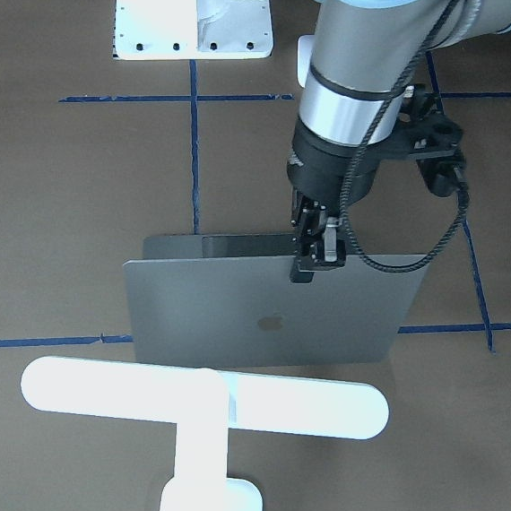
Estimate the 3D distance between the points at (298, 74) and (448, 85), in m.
0.253
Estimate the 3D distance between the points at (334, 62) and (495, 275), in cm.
57.9
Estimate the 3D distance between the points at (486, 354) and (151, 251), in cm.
48.5
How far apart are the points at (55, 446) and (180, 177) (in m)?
0.416
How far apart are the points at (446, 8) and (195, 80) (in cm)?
65.8
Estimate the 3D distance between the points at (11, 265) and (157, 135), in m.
0.295
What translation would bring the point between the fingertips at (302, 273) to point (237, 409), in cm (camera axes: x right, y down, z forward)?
-6.5, 9.9, -16.0
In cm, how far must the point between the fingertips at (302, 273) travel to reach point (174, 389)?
21.1
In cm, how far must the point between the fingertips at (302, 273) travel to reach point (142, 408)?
23.2
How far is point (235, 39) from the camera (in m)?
1.030
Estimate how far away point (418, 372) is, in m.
0.827
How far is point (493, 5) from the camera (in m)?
0.429
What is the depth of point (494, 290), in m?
0.882
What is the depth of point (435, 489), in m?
0.765
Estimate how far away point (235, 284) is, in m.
0.621
